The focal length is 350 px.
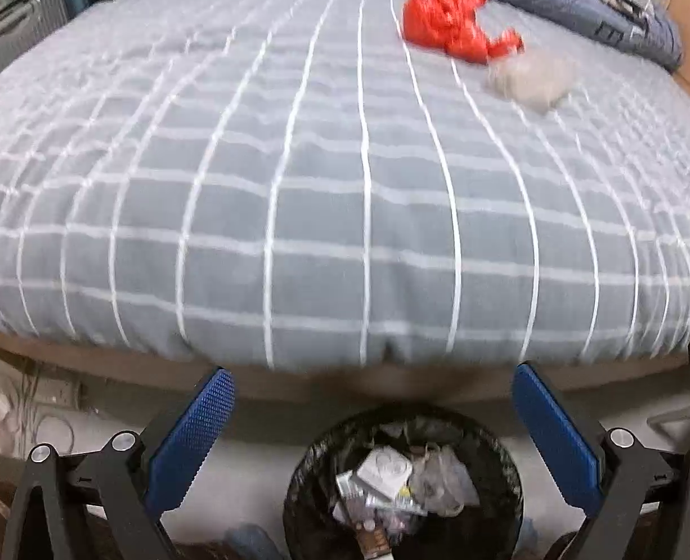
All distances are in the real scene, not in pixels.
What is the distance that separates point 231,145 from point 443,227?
0.134 m

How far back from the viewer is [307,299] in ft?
0.549

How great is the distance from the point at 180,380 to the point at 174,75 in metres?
0.308

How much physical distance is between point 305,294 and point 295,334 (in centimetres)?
2.0

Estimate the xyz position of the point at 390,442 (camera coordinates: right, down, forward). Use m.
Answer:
(0.063, 0.234, 0.455)

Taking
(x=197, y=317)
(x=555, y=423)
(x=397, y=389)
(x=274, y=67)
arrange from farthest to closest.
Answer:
1. (x=397, y=389)
2. (x=274, y=67)
3. (x=197, y=317)
4. (x=555, y=423)

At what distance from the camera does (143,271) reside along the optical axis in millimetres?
166

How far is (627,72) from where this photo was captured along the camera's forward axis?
520 mm

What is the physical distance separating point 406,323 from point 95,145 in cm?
25.6

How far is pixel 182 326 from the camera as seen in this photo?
17.0cm

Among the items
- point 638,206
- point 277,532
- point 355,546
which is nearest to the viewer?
point 638,206

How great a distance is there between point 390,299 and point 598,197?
0.179m

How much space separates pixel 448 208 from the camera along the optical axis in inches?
7.09

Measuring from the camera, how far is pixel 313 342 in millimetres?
171

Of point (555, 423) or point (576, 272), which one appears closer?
point (555, 423)

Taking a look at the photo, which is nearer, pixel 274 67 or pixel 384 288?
pixel 384 288

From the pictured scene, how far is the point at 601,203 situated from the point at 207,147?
0.888ft

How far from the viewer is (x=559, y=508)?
0.506 meters

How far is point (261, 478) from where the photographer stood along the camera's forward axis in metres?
0.542

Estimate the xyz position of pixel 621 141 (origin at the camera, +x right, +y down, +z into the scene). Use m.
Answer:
(0.306, -0.156, 0.272)

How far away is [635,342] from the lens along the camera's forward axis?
0.627 feet

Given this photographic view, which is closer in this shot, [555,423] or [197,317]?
[555,423]

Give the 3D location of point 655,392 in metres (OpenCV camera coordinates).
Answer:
(0.845, 0.318, 0.626)
